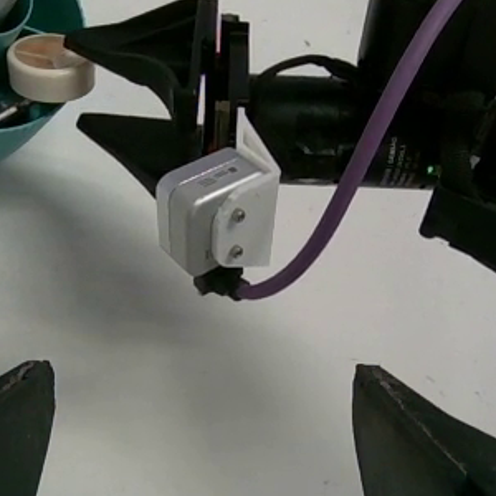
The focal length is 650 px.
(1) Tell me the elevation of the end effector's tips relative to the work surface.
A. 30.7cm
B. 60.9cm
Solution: A
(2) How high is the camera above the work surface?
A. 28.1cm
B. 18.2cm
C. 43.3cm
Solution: C
